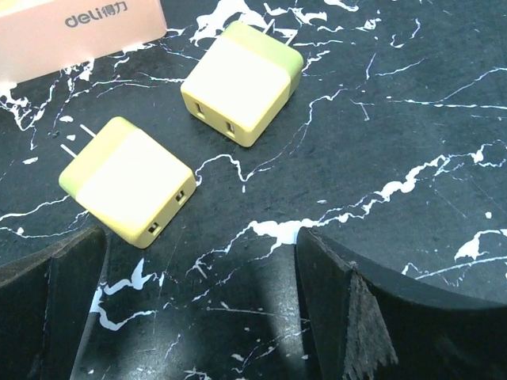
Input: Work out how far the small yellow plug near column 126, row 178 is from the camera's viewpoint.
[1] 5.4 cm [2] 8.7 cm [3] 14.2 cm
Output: [3] 14.2 cm
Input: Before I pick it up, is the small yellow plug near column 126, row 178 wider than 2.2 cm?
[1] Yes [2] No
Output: [1] Yes
